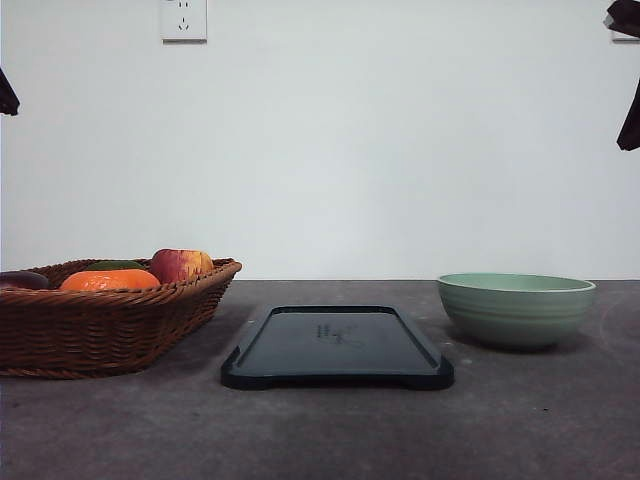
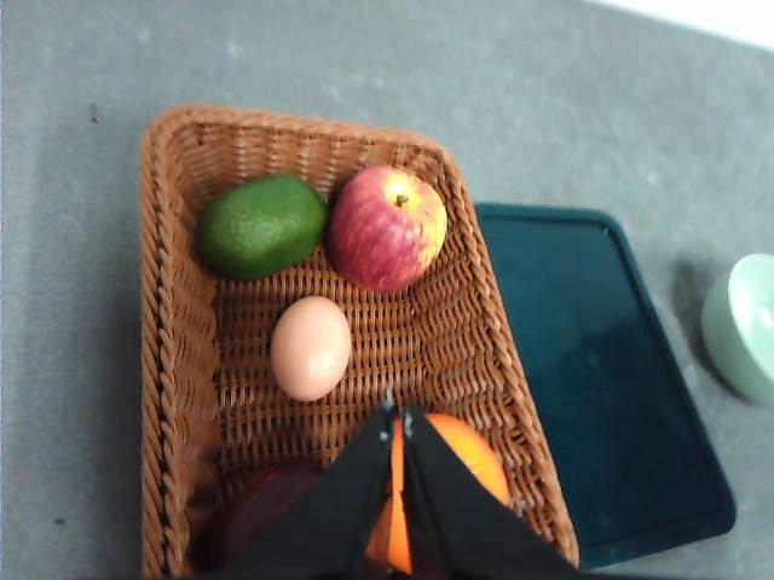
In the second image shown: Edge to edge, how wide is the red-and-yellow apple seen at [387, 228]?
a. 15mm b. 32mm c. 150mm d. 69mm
d. 69mm
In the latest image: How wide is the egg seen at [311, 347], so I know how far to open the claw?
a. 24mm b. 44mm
b. 44mm
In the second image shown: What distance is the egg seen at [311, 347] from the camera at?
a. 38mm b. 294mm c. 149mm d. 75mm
b. 294mm
